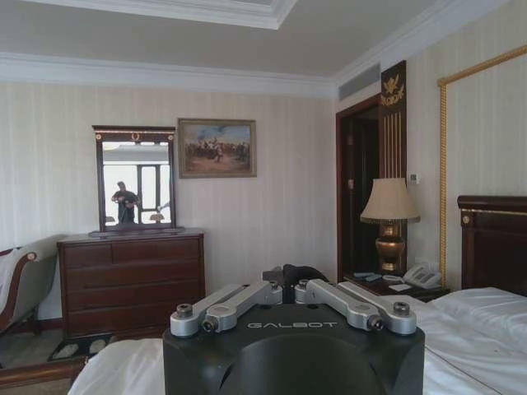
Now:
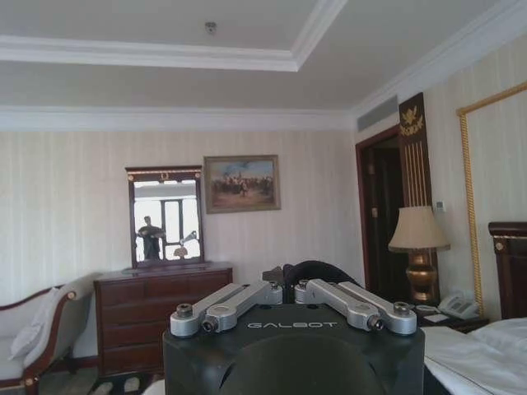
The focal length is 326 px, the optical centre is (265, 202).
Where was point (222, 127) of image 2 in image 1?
[198, 87]
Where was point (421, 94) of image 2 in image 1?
[404, 62]
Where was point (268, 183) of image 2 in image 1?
[244, 149]
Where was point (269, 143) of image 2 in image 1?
[247, 107]
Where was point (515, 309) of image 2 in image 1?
[474, 279]
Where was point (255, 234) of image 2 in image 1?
[229, 201]
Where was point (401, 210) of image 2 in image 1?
[375, 181]
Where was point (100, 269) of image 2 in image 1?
[64, 231]
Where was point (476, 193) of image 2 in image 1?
[449, 167]
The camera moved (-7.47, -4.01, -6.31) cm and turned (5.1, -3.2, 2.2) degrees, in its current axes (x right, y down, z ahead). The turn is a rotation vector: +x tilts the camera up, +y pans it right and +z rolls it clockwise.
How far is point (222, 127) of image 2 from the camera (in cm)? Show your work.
In image 1: (198, 87)
Lens distortion: small
With the camera's turn undone = (198, 87) rotated by (-5.1, 3.2, -2.2) degrees = (215, 122)
Shift in x = 215 - 222 = -7 px, too small to triangulate
Depth by eye: about 349.9 cm
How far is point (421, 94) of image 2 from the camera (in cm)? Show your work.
In image 1: (404, 62)
Lens distortion: small
With the camera's turn undone = (404, 62) rotated by (-5.1, 3.2, -2.2) degrees = (416, 87)
Shift in y = 87 - 94 = -7 px, too small to triangulate
Depth by eye: about 266.9 cm
